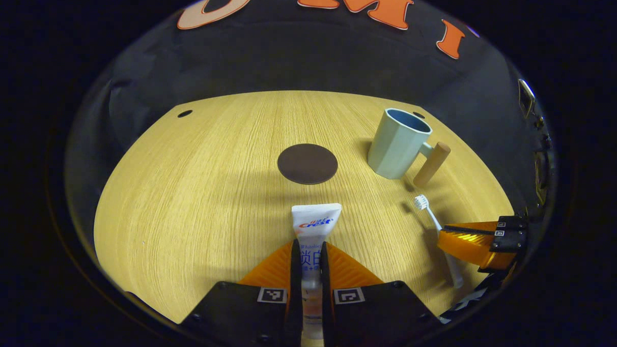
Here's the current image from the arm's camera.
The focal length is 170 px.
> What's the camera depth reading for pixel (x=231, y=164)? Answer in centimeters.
Roughly 25.5 cm
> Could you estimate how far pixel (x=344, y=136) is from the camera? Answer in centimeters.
Roughly 35.1 cm
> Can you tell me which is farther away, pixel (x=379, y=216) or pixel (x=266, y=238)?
Pixel (x=379, y=216)
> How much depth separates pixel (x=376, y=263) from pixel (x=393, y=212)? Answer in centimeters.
Roughly 5.6 cm
